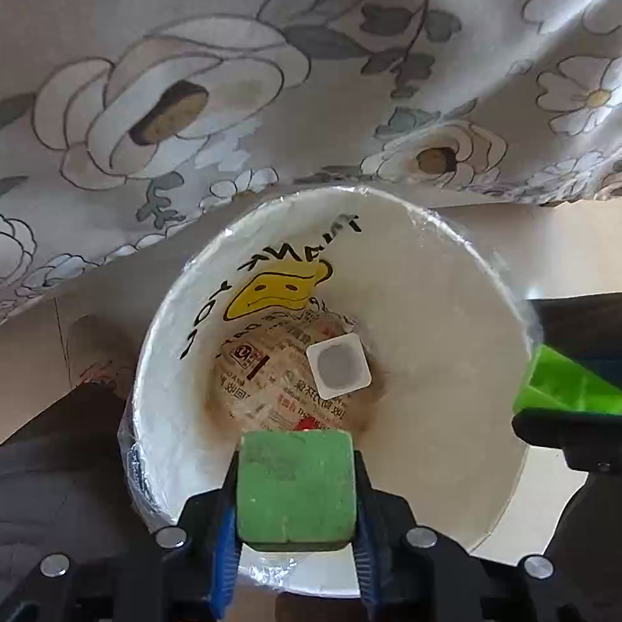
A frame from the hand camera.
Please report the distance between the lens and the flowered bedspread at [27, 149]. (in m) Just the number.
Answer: 0.08
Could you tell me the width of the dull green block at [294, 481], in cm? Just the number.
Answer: 3
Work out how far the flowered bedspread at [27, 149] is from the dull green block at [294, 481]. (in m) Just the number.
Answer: 0.12
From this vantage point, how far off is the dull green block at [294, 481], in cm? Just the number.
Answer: 9
